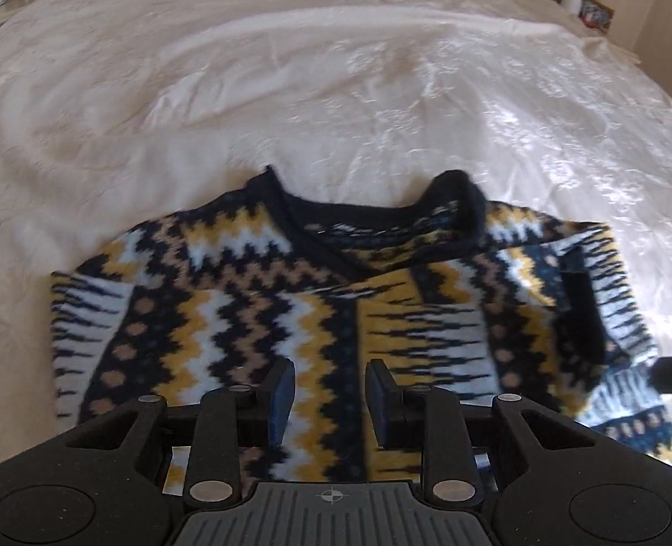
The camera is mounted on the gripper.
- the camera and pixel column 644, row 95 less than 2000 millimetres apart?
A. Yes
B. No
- A
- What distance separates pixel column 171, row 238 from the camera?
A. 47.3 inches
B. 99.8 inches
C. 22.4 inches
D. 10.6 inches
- D
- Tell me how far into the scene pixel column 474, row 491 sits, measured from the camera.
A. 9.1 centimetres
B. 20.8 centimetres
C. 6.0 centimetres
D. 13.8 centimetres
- C
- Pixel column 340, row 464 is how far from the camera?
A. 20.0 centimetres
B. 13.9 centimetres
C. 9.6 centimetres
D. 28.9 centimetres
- A
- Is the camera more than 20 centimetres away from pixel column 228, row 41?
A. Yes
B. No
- A
